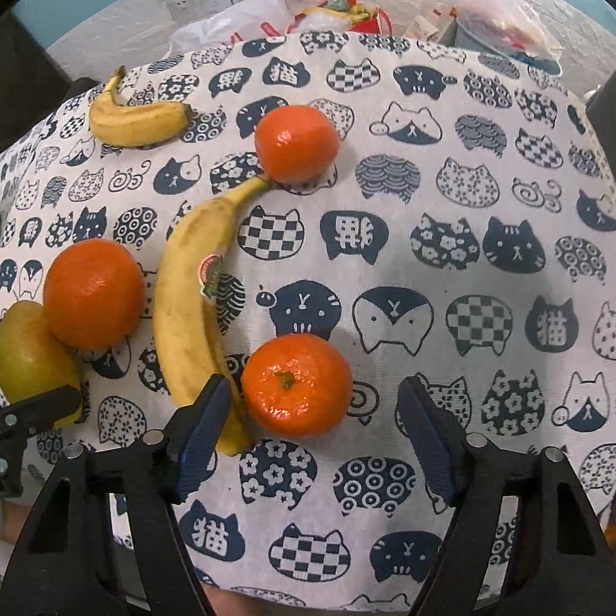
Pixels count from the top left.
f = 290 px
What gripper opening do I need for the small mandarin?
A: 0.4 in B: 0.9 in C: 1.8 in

C: 1.8 in

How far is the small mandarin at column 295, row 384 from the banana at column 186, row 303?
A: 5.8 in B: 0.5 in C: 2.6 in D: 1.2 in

C: 2.6 in

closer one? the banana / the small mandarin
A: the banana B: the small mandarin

B: the small mandarin

